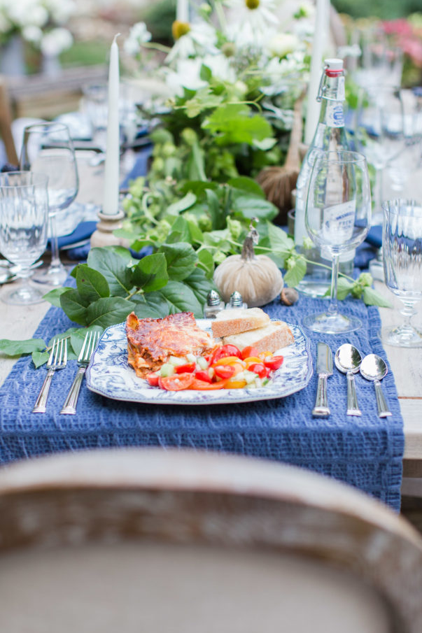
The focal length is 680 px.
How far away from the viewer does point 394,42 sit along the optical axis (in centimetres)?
501

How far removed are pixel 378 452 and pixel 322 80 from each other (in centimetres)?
64

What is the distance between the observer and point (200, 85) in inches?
57.9

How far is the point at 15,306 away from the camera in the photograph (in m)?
1.05

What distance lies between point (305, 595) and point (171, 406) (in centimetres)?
44

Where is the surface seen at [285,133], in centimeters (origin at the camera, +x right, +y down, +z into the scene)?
(18, -44, 165)

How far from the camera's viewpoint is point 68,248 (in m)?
1.26

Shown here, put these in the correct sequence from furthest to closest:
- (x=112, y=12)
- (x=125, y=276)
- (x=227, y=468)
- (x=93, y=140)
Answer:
(x=112, y=12)
(x=93, y=140)
(x=125, y=276)
(x=227, y=468)

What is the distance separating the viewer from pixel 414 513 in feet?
5.36

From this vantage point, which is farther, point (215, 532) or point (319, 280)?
point (319, 280)

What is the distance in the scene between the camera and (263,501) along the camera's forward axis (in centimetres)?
29

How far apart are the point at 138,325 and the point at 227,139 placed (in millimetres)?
719

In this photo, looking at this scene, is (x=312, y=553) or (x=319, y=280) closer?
(x=312, y=553)

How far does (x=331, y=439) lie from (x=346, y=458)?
0.08 ft

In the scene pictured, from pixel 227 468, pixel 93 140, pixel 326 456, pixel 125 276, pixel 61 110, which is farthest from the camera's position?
pixel 61 110

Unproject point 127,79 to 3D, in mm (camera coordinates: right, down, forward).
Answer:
(-202, -569, 1643)

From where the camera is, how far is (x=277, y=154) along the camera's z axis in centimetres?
154

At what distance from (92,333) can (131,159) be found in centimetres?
113

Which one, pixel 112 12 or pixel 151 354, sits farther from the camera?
pixel 112 12

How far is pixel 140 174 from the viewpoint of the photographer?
5.86 ft

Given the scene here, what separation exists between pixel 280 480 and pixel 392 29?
18.8 feet

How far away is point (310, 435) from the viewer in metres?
0.71

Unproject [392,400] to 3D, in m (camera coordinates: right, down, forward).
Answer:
(0.20, 0.09, 0.76)
